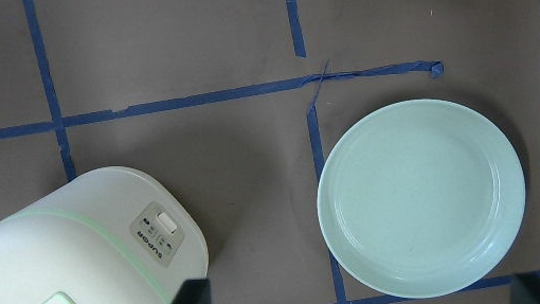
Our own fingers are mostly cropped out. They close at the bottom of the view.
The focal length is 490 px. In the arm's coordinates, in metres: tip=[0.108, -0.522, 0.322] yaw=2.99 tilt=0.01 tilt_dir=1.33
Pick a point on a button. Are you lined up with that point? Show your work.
Button: pixel (164, 219)
Spot straight below the gripper: (334, 133)
Error right in the picture ≈ -0.147 m
Error up in the picture ≈ -0.060 m
Picture right, in the arm's axes = (cos(yaw), sin(yaw)) = (cos(2.99), sin(2.99)) = (-0.989, 0.151)
Picture up, in the arm's axes = (-sin(yaw), cos(yaw)) = (-0.151, -0.989)
Move = error right * picture right + error up * picture up = -0.147 * (-0.989, 0.151) + (-0.060) * (-0.151, -0.989) = (0.154, 0.037) m
Goal = tip + move = (0.108, -0.522) + (0.154, 0.037) = (0.262, -0.485) m
Distance to move = sqrt(0.154^2 + 0.037^2) = 0.158 m
Lined up (within 0.02 m)? 0.158 >= 0.02, so no
